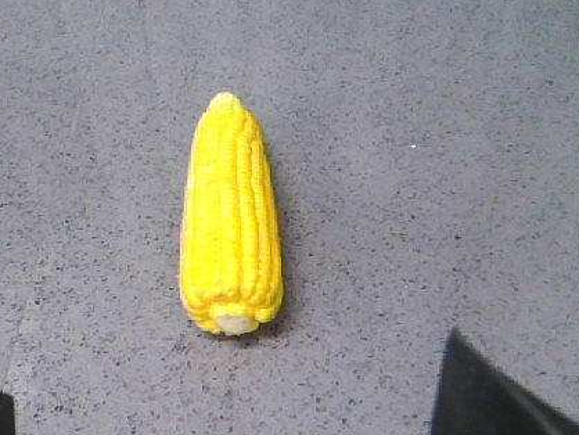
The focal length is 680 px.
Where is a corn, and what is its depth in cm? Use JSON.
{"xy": [230, 252], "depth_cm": 32.6}
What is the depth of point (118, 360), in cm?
34.0
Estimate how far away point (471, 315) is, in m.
0.351
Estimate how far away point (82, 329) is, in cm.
35.5
